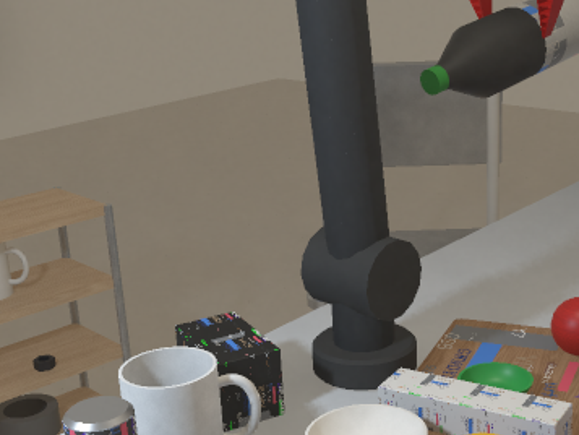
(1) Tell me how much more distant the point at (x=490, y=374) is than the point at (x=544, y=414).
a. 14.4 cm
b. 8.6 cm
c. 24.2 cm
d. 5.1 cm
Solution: a.
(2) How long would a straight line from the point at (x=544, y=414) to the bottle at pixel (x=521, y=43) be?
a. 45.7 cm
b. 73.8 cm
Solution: a.
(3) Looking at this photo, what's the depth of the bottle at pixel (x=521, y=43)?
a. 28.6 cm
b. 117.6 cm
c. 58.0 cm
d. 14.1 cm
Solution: b.
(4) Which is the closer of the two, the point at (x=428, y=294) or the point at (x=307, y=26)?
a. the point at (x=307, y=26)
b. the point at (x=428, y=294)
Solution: a.
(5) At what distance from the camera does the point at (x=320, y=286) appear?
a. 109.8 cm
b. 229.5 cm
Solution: a.
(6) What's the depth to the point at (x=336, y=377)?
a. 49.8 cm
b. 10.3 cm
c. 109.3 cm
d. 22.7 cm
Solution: c.
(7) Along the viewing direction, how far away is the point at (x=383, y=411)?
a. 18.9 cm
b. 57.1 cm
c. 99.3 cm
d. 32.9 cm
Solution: c.
